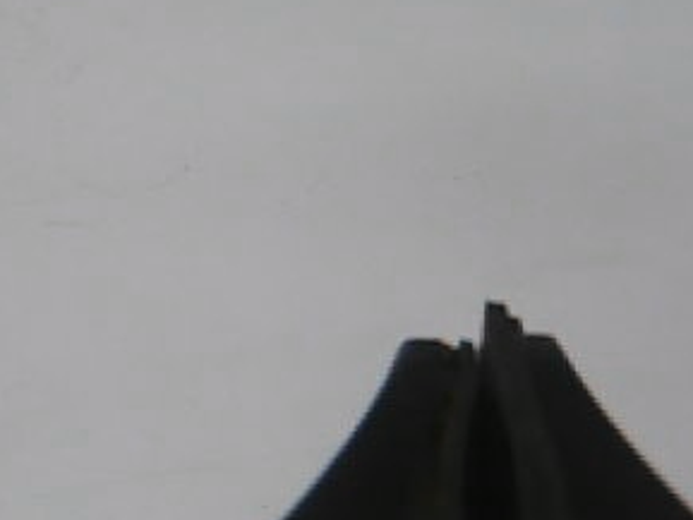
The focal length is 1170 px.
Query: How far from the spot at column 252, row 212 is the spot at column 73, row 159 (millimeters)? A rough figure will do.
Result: about 63 millimetres
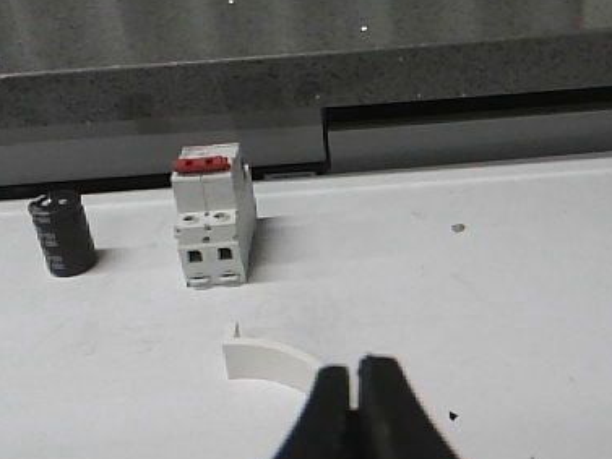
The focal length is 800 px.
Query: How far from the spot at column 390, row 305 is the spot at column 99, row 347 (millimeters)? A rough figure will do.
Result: about 159 millimetres
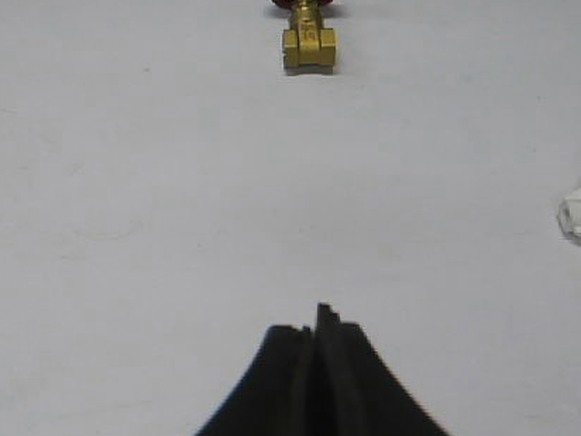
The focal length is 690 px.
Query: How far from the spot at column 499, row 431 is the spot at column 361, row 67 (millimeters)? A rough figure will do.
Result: about 251 millimetres
